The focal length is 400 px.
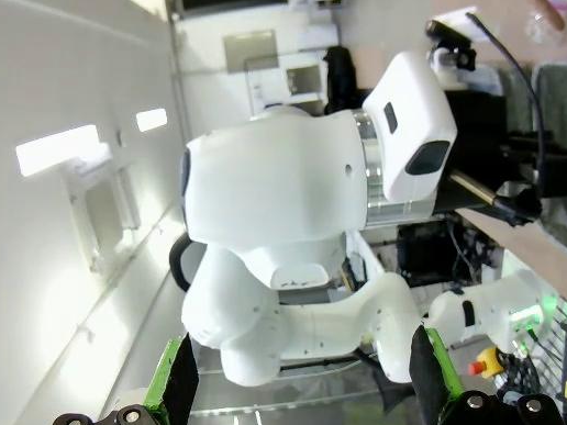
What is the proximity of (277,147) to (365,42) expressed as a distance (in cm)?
458.7

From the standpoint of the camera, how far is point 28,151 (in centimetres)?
198.6

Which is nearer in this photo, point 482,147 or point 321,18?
point 482,147

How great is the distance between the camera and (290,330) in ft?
2.395

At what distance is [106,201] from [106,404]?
1.503 metres

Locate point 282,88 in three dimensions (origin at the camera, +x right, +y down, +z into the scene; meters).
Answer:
(-0.001, -1.797, 5.681)

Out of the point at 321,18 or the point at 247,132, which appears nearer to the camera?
the point at 247,132

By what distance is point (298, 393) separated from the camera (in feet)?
12.623

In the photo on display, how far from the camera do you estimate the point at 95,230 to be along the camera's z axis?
2641 mm

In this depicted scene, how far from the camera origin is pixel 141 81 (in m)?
4.066

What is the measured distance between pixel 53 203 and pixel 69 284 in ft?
1.666

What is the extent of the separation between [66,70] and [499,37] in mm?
2814

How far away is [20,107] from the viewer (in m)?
1.937

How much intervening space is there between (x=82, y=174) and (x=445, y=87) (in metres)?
2.806

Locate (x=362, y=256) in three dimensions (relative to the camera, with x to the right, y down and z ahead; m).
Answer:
(0.498, 0.275, 2.522)

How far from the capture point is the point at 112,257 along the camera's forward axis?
9.378ft

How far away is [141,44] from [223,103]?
5.706 feet

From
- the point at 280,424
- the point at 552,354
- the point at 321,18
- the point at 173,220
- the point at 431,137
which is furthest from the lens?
the point at 321,18

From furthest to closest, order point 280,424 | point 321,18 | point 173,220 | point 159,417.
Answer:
point 321,18 → point 173,220 → point 280,424 → point 159,417

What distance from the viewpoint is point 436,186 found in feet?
0.852

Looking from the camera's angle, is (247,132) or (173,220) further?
(173,220)

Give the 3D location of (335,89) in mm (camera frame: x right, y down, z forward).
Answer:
(292, -686, 2178)

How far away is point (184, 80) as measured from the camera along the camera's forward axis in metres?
5.702
